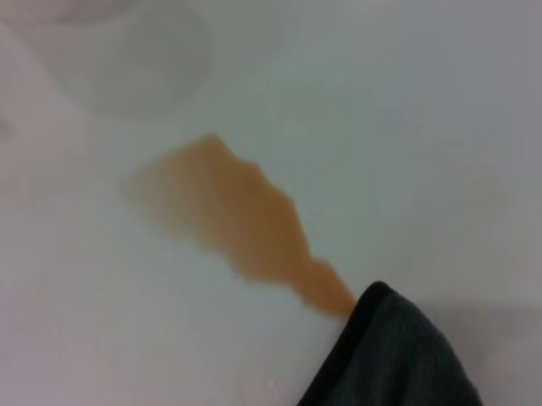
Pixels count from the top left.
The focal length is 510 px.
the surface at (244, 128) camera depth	25.4 centimetres
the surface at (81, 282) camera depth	22.0 centimetres
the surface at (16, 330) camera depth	21.1 centimetres
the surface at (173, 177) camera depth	24.1 centimetres
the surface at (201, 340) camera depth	21.7 centimetres
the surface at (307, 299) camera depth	22.5 centimetres
